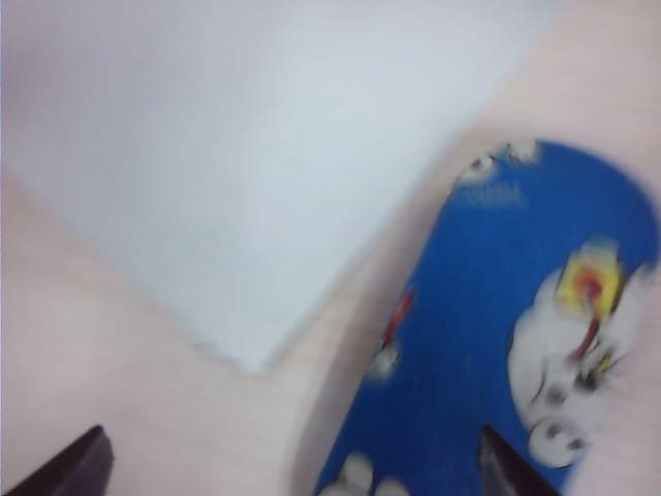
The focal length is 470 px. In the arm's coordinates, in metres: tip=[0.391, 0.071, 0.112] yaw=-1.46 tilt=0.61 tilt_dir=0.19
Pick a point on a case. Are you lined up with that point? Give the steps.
Case: pixel (495, 341)
Where the gripper would land if it went straight down: (326, 359)
Gap right in the picture ≈ 0.051 m
Gap up in the picture ≈ 0.013 m
Picture right, in the arm's axes = (cos(yaw), sin(yaw)) = (cos(-1.46), sin(-1.46)) = (0.111, -0.994)
Picture up, in the arm's axes = (-sin(yaw), cos(yaw)) = (0.994, 0.111)
Move = gap right × picture right + gap up × picture up = 0.051 × (0.111, -0.994) + 0.013 × (0.994, 0.111) = (0.019, -0.049) m
Target = tip + move = (0.391, 0.071) + (0.019, -0.049) = (0.410, 0.022) m
Distance to move = √(0.019² + (-0.049)²) = 0.053 m
Lined up (within 0.02 m)? 0.053 ≥ 0.02, so no
